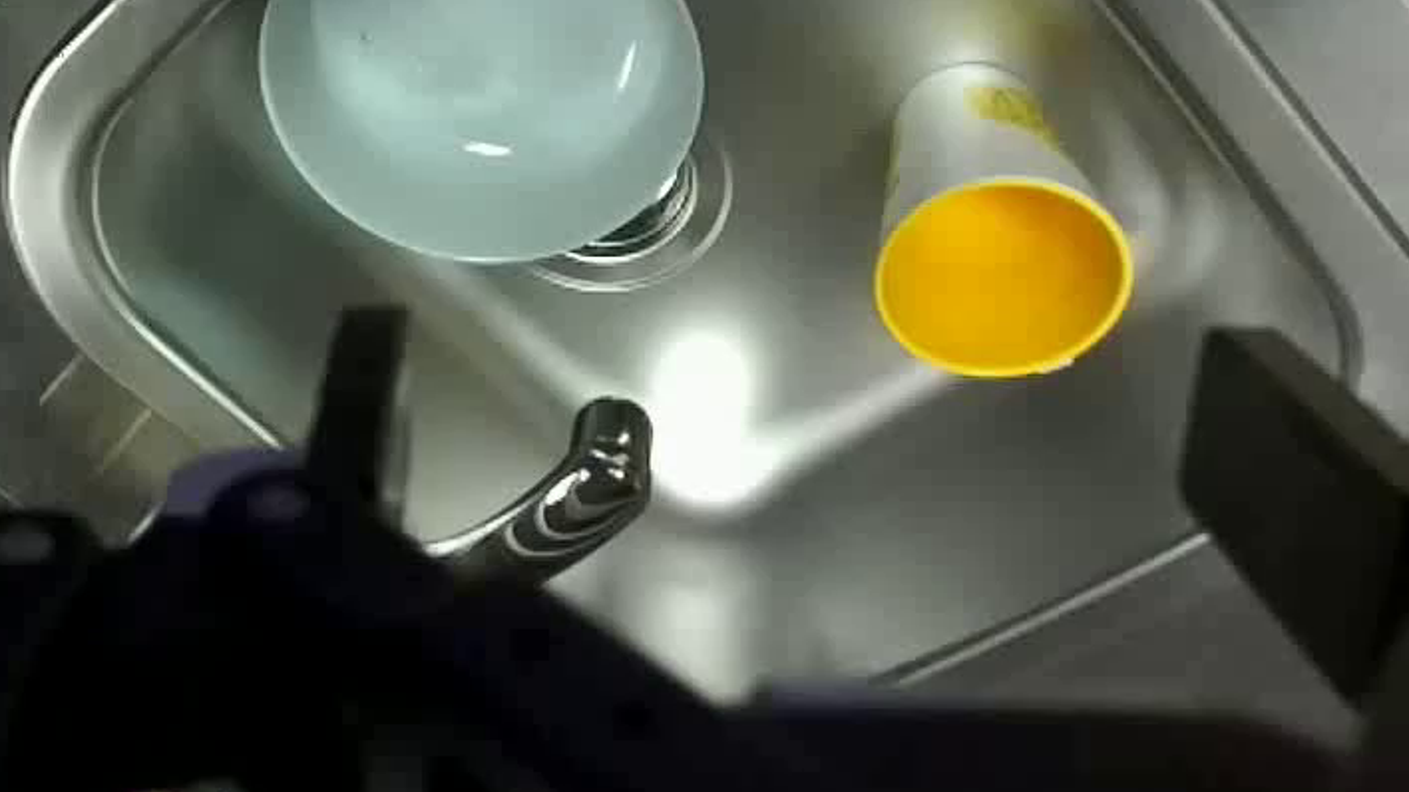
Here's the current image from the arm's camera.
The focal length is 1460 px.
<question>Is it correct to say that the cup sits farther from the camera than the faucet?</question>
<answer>Yes</answer>
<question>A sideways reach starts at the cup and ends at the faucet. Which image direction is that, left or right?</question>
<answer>Left</answer>
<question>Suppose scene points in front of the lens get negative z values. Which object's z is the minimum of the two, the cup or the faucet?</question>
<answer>The cup</answer>
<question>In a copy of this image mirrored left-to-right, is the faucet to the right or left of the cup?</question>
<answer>Right</answer>
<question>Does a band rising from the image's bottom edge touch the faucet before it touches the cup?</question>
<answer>Yes</answer>
